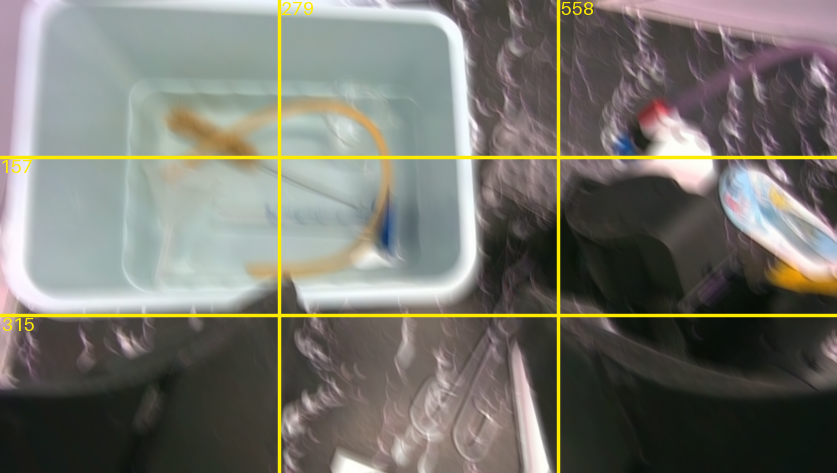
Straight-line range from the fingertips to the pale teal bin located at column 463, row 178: 16.4 cm.
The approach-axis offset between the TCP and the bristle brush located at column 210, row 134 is 25.4 cm.
